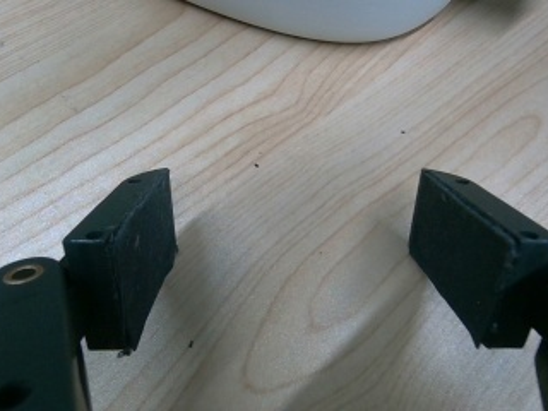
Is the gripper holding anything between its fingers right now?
No, nothing's between them.
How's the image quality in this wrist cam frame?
It's a bit soft and grainy, but the gripper and wood grain are still clear.
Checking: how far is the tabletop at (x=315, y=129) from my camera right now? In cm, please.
12.3
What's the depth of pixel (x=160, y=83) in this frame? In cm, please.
12.9
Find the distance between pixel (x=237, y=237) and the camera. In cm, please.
10.7
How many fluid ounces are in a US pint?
16 fluid ounces
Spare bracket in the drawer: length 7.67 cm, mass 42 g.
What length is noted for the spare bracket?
7.67 cm
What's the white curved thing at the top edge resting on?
The wood-grain surface
